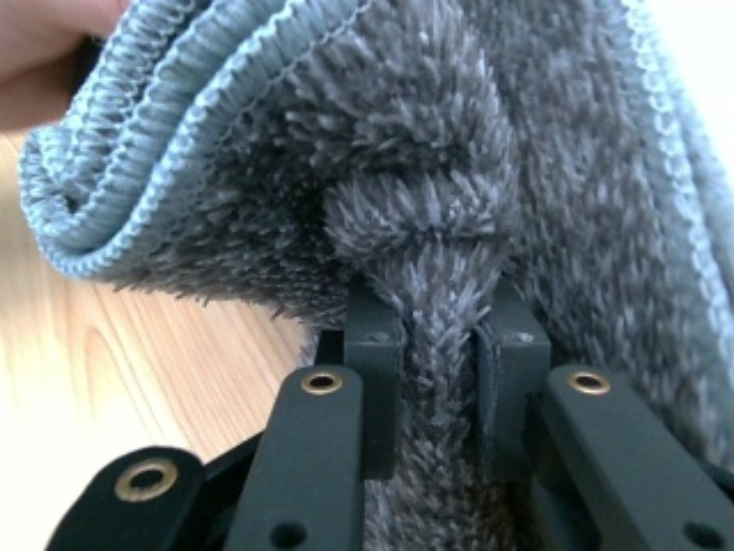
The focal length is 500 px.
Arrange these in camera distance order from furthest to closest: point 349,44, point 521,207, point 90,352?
point 90,352 → point 521,207 → point 349,44

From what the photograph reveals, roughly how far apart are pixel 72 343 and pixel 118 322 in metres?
0.019

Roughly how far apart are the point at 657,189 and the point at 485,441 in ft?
0.206

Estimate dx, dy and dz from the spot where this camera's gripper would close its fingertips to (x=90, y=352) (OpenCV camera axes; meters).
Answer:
(-0.119, 0.023, 0.082)

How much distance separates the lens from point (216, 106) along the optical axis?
0.074m

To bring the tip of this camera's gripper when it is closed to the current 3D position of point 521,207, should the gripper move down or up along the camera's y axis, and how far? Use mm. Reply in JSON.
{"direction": "up", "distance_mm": 19}

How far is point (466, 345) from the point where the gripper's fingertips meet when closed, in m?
0.031

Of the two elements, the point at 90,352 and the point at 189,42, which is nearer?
the point at 189,42

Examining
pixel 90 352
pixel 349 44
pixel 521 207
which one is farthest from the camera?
pixel 90 352

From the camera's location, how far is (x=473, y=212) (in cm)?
8.1

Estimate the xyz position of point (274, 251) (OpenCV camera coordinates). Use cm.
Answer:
(-1.7, -0.5, 9.5)

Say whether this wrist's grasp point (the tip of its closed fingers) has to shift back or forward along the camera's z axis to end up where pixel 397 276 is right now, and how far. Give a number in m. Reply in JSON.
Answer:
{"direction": "back", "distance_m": 0.027}

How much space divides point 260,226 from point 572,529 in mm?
68

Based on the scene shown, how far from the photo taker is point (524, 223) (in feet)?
0.308

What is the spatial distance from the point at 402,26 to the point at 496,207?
0.103ft

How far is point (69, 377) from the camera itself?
190 mm

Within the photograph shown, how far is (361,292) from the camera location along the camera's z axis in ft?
0.300

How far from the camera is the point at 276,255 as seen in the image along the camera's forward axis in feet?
0.315

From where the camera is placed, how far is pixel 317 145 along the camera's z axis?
81mm

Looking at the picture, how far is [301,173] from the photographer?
8.6cm

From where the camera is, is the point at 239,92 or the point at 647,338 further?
the point at 647,338

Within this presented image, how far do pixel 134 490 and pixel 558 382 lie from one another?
56 mm

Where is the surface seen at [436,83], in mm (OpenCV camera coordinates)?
(11, -29, 75)

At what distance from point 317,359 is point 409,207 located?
30mm

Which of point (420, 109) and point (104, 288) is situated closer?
point (420, 109)

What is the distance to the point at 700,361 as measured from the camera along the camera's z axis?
97 mm

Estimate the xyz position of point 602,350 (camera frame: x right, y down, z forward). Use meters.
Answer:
(0.043, 0.014, 0.090)
